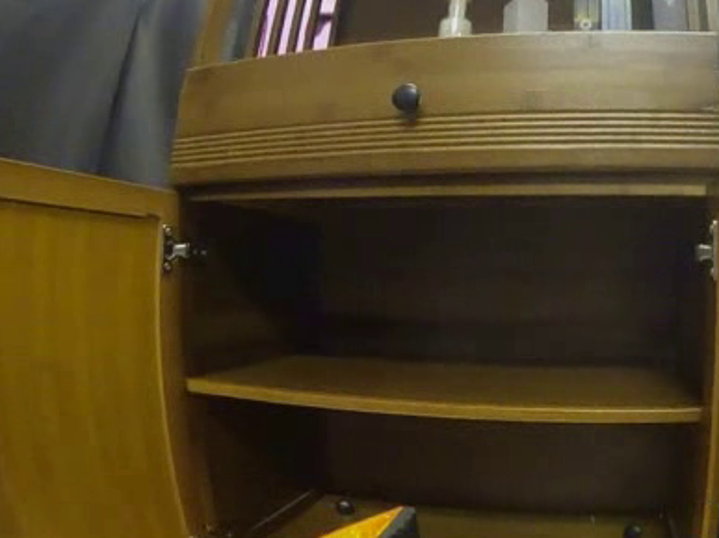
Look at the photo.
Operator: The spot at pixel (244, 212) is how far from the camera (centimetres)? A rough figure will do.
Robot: Around 74 cm.
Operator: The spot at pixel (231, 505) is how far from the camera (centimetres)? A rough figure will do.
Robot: Around 69 cm.
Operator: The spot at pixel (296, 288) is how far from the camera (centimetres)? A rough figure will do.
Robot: Around 87 cm.
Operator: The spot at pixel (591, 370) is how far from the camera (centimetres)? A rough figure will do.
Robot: Around 67 cm.
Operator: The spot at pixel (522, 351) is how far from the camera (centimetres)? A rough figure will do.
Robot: Around 83 cm.
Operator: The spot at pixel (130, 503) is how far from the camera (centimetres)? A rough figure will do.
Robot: Around 54 cm.
